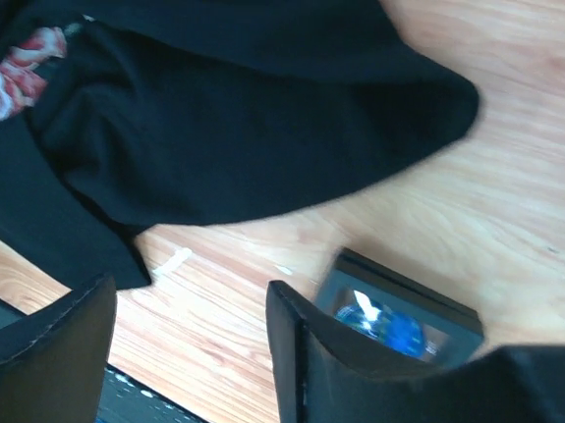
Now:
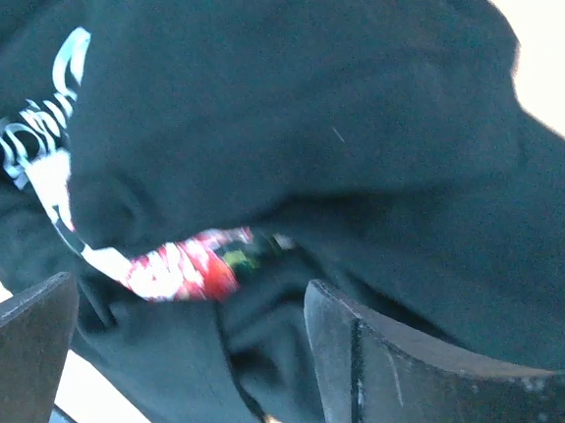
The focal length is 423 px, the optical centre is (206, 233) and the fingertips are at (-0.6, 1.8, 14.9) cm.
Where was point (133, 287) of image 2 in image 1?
out of view
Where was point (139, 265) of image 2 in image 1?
out of view
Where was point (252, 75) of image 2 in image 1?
out of view
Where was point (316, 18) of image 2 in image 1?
out of view
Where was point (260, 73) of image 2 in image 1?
out of view
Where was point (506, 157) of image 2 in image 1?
out of view
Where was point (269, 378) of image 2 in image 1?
[90, 169]
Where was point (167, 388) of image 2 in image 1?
[9, 203]
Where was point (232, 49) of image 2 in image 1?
out of view
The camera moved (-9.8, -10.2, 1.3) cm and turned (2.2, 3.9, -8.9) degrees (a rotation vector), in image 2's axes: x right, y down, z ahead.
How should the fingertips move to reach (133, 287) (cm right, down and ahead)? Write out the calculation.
In image 1: out of view, so can't triangulate
Estimated depth ~ 21.2 cm
Right of the camera = (x - centre x) * depth / focal length = (133 - 206) * 21.2 / 423 = -3.7 cm
Down from the camera = (y - centre y) * depth / focal length = (287 - 233) * 21.2 / 423 = 2.7 cm
Offset = (right, down, depth) - fingertips = (-3.7, 2.7, 21.2) - (-0.6, 1.8, 14.9) = (-3.1, 0.9, 6.3) cm
Is that point where the fingertips would close? no
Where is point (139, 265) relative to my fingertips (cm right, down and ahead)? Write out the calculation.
In image 1: out of view, so can't triangulate
Estimated depth ~ 21.0 cm
Right of the camera = (x - centre x) * depth / focal length = (139 - 206) * 21.0 / 423 = -3.3 cm
Down from the camera = (y - centre y) * depth / focal length = (265 - 233) * 21.0 / 423 = 1.6 cm
Offset = (right, down, depth) - fingertips = (-3.3, 1.6, 21.0) - (-0.6, 1.8, 14.9) = (-2.7, -0.2, 6.1) cm
Is that point where the fingertips would close? no
